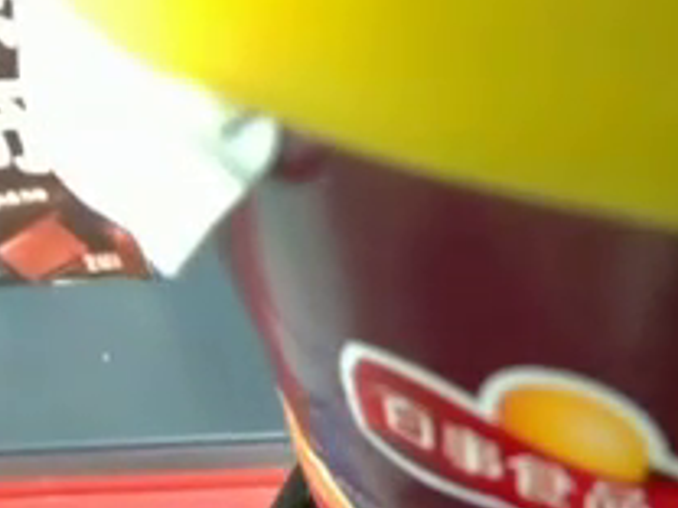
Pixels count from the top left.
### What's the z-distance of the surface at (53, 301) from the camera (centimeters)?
38.0 cm.

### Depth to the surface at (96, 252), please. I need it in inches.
Roughly 14.7 in from the viewpoint.

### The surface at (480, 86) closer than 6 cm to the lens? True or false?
True

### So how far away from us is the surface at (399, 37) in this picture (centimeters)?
Maybe 3.7 cm.

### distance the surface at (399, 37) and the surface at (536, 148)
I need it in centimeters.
Looks like 0.6 cm.

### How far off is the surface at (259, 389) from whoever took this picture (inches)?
About 13.5 in from the camera.

